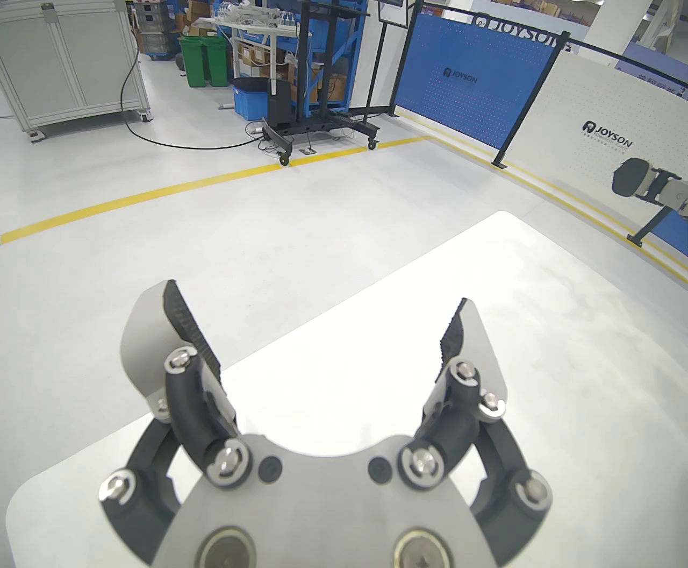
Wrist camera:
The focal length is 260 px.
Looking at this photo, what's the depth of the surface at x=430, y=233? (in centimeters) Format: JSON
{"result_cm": 164.9}
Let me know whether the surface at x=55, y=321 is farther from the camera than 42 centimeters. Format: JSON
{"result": true}
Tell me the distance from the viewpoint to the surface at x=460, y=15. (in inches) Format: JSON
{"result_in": 92.6}
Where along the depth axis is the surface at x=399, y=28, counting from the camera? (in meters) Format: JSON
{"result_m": 2.582}
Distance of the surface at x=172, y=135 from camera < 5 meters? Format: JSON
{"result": true}
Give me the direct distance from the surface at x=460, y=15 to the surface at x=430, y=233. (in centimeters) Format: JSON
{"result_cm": 258.8}
